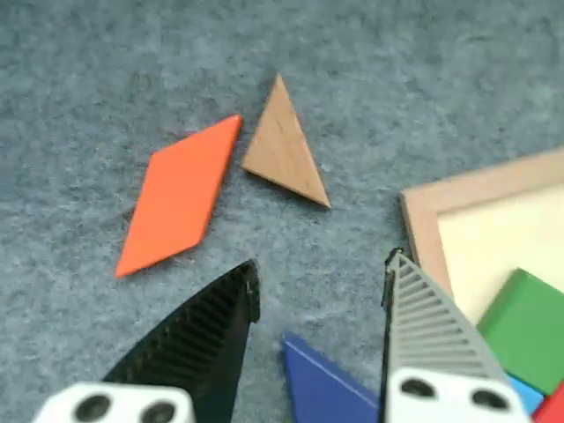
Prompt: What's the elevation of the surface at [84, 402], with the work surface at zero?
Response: It's 85 millimeters up.

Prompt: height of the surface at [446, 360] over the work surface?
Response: It's 74 millimeters up.

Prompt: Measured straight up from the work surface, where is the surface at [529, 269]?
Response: It's 0 millimeters up.

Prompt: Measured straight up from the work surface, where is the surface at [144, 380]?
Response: Its height is 76 millimeters.

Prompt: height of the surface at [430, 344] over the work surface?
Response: Its height is 69 millimeters.

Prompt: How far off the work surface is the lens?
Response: The camera is at 150 millimeters.

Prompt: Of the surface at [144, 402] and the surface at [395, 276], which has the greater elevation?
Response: The surface at [144, 402] is higher.

